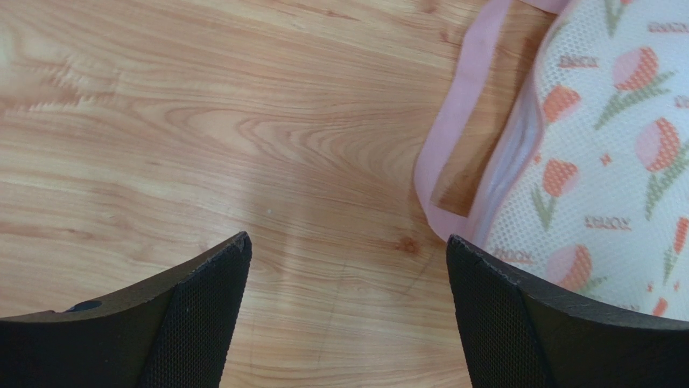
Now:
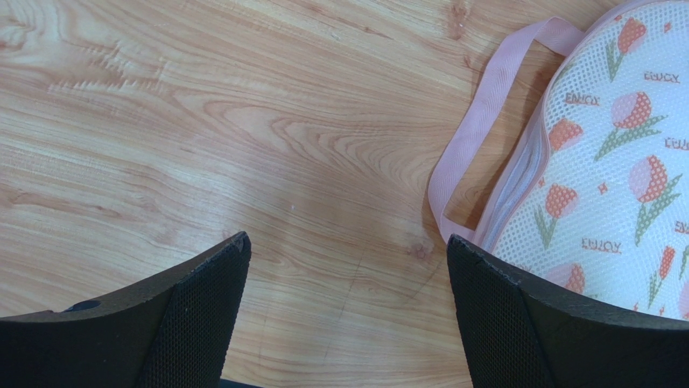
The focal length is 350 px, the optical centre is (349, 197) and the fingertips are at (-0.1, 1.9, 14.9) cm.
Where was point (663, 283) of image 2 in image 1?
[678, 257]
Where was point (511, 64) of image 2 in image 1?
[490, 32]
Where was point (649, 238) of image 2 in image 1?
[662, 211]
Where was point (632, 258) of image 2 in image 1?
[643, 234]
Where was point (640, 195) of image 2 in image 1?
[649, 164]
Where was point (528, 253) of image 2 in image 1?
[527, 238]
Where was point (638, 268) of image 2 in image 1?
[651, 244]
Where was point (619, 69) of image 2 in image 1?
[620, 22]
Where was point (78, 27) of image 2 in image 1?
[26, 46]
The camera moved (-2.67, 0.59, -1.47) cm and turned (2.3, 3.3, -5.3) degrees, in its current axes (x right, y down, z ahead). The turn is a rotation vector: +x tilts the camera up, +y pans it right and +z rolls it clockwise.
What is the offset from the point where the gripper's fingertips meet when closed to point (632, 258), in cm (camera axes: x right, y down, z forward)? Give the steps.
Match in image 1: (643, 234)
Lens distortion: small
Corrected for the turn = (643, 234) rotated by (-2.3, -3.3, 5.3) degrees = (607, 271)
Disparity in x = 607 - 632 = -25 px
Pixels from centre = 607 - 349 = 258 px
Depth = (focal length * move right - pixels from centre * move ahead) / disparity = (350 * (-2.67) - 258 * (-1.47)) / (-25) = (-934.5 - (-379.26)) / (-25) = -555.24 / (-25) = 22.2 cm
Right of the camera ~ 18.2 cm
Down from the camera ~ 3.9 cm
From the fingertips = (right, down, depth) - fingertips = (18.2, 3.9, 22.2) - (-0.1, 1.9, 14.9) = (18.3, 2.0, 7.3) cm
Is that point where the fingertips would close? no
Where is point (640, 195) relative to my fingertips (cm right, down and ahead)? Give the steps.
Match in image 1: (649, 164)
Lens distortion: small
Corrected for the turn = (649, 164) rotated by (-2.3, -3.3, 5.3) degrees = (616, 205)
Disparity in x = 616 - 640 = -24 px
Pixels from centre = 616 - 349 = 267 px
Depth = (focal length * move right - pixels from centre * move ahead) / disparity = (350 * (-2.67) - 267 * (-1.47)) / (-24) = (-934.5 - (-392.49)) / (-24) = -542.01 / (-24) = 22.6 cm
Right of the camera ~ 19.1 cm
Down from the camera ~ -0.1 cm
From the fingertips = (right, down, depth) - fingertips = (19.1, -0.1, 22.6) - (-0.1, 1.9, 14.9) = (19.2, -2.0, 7.7) cm
Is that point where the fingertips would close? no
